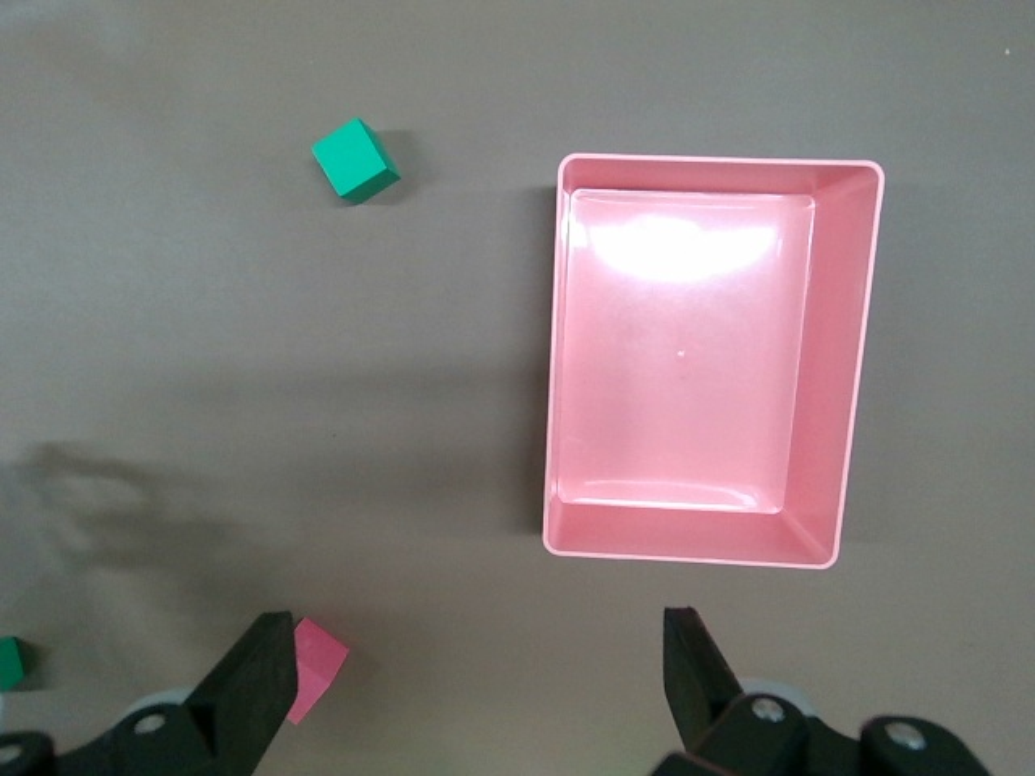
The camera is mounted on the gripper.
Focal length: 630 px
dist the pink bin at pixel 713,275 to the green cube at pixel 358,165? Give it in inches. 13.0 in
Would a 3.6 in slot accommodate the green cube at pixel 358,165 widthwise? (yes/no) yes
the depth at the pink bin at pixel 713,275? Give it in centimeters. 57.4 cm
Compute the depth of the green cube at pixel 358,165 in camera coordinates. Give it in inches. 20.8 in
